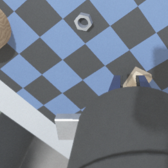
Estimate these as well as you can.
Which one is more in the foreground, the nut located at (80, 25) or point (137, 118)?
Point (137, 118) is nearer the lens.
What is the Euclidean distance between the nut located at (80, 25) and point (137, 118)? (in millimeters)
approx 151 mm
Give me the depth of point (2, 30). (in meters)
It's roughly 0.221 m from the lens.
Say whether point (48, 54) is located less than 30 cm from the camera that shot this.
Yes
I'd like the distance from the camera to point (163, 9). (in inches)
Roughly 7.4 in.
